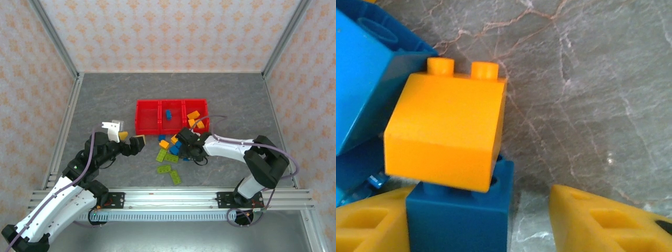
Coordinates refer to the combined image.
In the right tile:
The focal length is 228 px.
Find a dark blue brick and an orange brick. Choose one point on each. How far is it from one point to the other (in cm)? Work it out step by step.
Dark blue brick: pixel (459, 217), depth ≈ 6.7 cm
Orange brick: pixel (448, 126), depth ≈ 6.4 cm
Gap in the image plane ≈ 2.7 cm
Depth gap = 6.7 - 6.4 = 0.3 cm
Distance = sqrt(gap in the image plane^2 + depth gap^2) = sqrt(2.7^2 + 0.3^2) = 2.7 cm
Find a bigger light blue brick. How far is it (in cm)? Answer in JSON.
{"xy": [340, 71], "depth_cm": 6.2}
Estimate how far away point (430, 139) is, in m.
0.063
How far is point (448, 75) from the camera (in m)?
0.076
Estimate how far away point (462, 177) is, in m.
0.063
